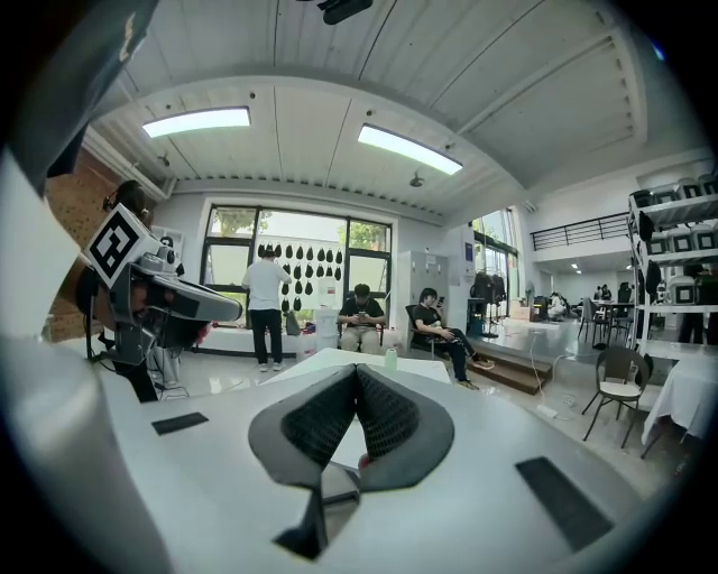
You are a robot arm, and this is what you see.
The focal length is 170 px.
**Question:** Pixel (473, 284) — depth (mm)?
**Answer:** 3764 mm

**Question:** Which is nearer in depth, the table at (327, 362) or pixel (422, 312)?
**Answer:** the table at (327, 362)

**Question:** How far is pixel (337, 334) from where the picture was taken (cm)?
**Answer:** 241.7 cm

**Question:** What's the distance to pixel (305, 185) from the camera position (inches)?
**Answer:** 98.9 in

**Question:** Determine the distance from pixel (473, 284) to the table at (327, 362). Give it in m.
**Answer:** 4.244 m

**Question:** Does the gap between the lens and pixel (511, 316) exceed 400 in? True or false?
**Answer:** false

